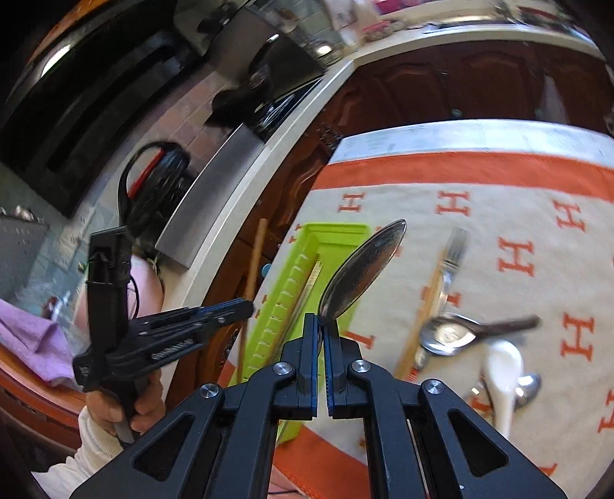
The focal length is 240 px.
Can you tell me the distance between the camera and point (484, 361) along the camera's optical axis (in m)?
0.175

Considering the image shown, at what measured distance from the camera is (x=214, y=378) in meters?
0.467

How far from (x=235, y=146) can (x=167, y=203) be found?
8.74 inches

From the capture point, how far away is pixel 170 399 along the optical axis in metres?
0.371

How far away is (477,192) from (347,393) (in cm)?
31.4

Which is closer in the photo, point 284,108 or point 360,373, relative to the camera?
point 360,373

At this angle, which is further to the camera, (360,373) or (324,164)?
(324,164)

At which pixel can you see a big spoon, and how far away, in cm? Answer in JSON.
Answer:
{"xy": [361, 268], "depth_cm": 11.7}

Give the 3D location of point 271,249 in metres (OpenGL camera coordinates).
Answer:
(-0.110, 0.035, -0.554)

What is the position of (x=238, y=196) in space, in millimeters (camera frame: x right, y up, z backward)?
(-164, 141, -459)

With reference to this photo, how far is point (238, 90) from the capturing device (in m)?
0.546

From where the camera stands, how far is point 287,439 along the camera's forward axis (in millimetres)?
235

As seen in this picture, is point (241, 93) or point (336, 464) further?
point (241, 93)

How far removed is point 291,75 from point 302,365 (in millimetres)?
1051

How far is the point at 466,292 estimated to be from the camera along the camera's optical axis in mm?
219

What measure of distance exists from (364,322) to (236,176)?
0.426m

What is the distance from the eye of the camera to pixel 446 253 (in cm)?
25.4

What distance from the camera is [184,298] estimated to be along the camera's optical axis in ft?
1.277
